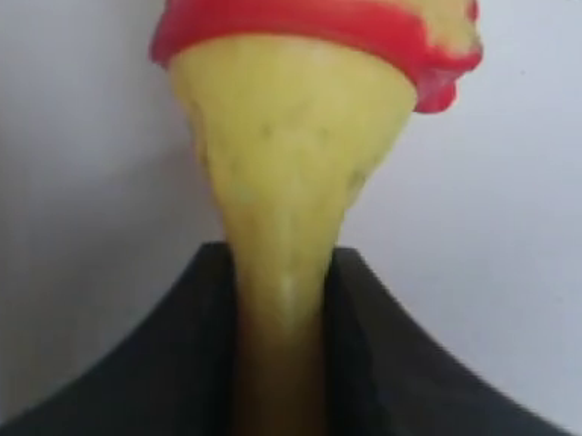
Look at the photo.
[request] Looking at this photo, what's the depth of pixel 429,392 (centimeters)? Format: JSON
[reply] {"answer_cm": 7.7}
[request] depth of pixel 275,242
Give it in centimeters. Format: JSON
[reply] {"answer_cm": 10.7}
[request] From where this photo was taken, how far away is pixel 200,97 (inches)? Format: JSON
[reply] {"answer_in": 4.3}
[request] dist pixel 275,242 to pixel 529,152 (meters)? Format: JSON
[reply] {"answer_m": 0.080}
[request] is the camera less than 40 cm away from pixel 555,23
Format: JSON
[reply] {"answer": true}
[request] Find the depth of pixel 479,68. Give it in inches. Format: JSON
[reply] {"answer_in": 6.5}
